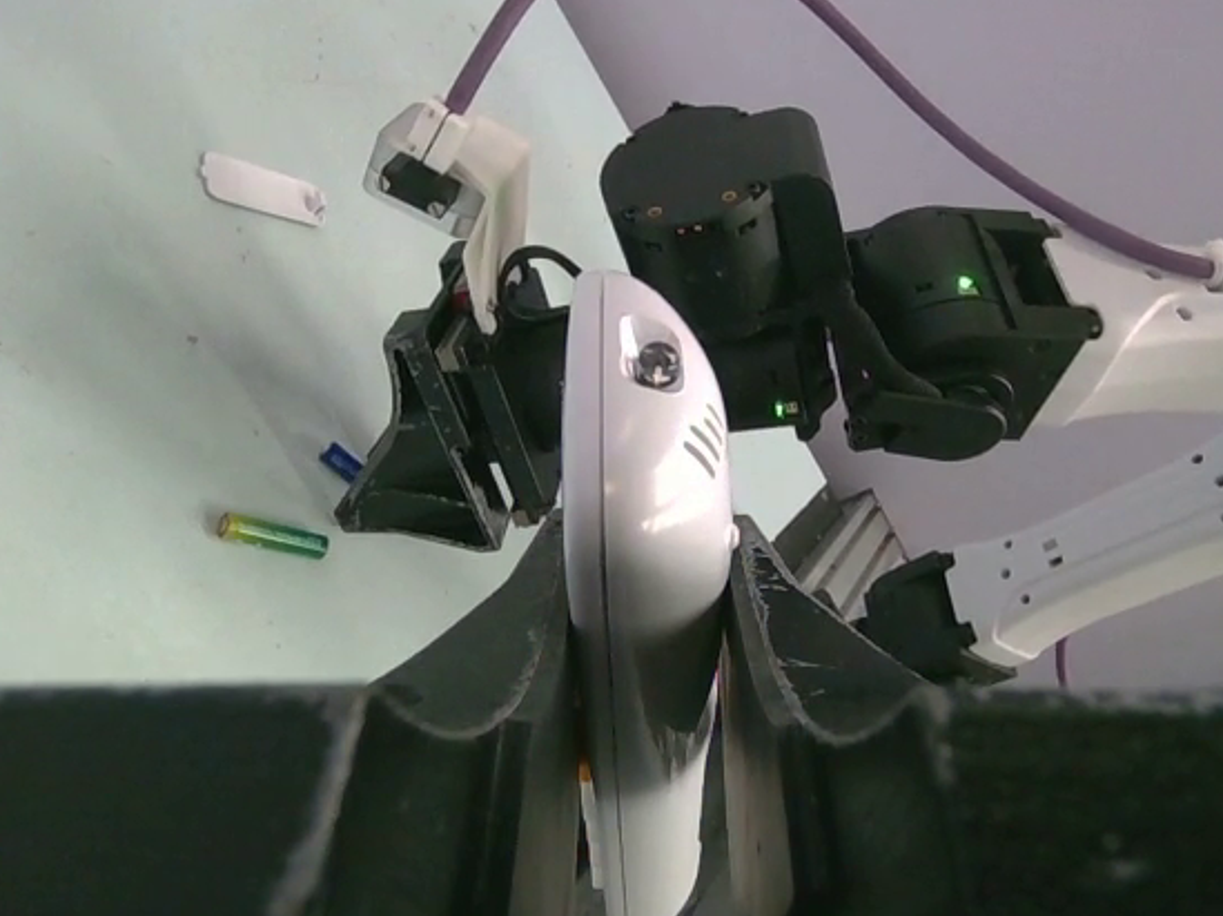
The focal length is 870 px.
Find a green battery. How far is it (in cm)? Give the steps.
Location: (239, 529)
Endpoints: (220, 524), (327, 547)
Apparent span = √((327 - 220)² + (547 - 524)²) = 109 px
Real span ≈ 4.3 cm
Depth = focal length × real span / apparent span = 870 × 4.3 / 109 = 34.3 cm
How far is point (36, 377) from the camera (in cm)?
30.6
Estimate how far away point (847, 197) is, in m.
0.828
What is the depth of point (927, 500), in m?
0.864
